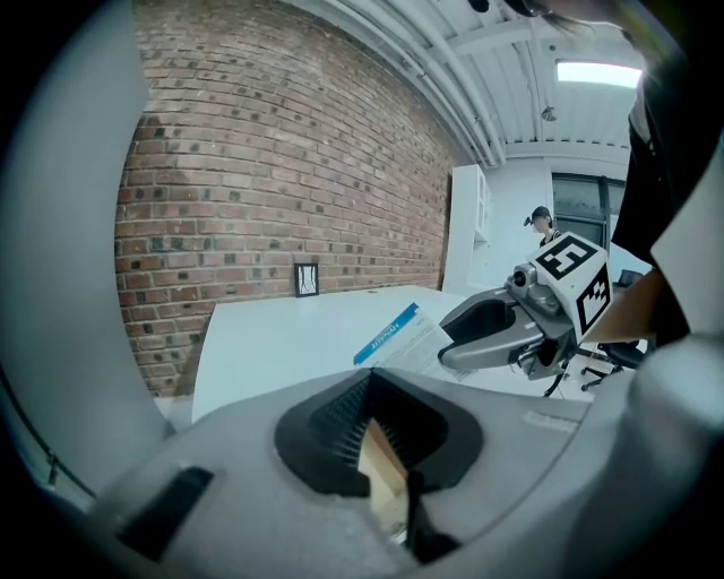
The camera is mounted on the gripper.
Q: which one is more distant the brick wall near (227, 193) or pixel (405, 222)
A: pixel (405, 222)
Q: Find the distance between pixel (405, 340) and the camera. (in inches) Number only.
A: 6.2
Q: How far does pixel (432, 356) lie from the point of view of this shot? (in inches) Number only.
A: 6.5
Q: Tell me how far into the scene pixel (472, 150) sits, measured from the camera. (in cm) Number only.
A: 183.3
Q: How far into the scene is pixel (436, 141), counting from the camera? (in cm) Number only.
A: 127.1
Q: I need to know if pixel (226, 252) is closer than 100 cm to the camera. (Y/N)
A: Y.
